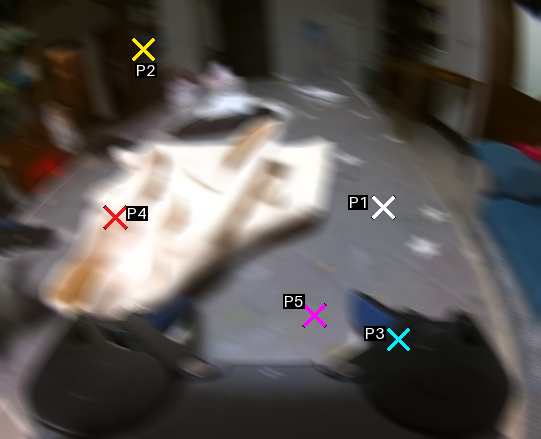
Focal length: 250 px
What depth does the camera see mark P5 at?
approx. 0.153m
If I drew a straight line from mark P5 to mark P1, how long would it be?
approx. 0.135m
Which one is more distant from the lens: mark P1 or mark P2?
mark P2
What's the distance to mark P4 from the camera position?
approx. 0.164m
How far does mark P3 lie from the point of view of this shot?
approx. 0.068m
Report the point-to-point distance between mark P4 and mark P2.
approx. 4.152m
